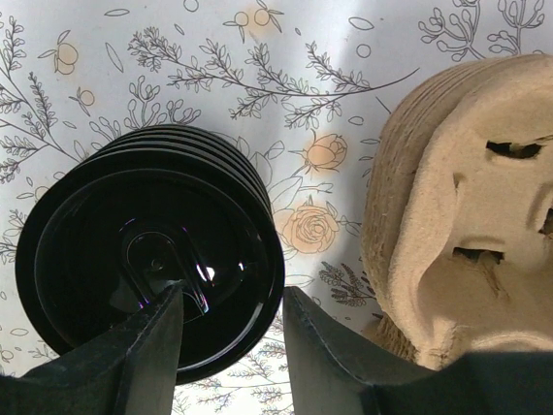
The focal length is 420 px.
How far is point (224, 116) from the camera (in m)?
0.197
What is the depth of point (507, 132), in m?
0.148
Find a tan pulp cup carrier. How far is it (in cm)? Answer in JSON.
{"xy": [505, 235], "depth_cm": 17.4}
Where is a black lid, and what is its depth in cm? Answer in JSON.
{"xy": [151, 220], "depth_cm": 14.4}
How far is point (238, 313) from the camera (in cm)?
15.3
